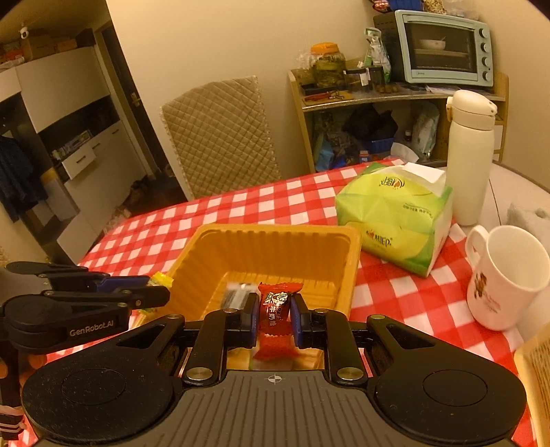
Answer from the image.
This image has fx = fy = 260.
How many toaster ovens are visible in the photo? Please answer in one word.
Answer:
One
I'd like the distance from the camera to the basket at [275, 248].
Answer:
roughly 0.314 m
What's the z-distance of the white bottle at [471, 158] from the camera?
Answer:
roughly 0.244 m
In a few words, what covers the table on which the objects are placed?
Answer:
A red and white checked cloth.
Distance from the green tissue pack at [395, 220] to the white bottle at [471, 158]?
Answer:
roughly 0.143 m
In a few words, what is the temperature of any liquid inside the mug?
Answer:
The photo cannot show that.
